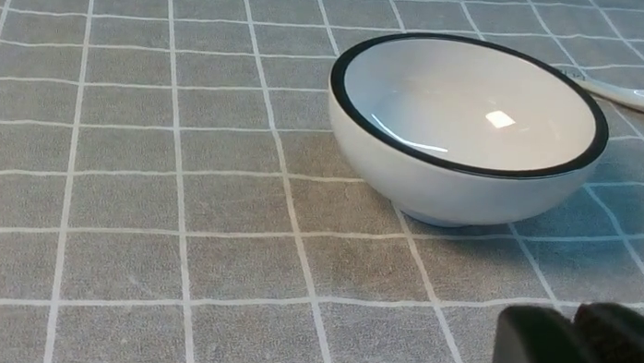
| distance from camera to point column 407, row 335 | 12 inches. |
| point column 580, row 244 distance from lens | 15 inches. |
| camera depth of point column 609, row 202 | 16 inches. |
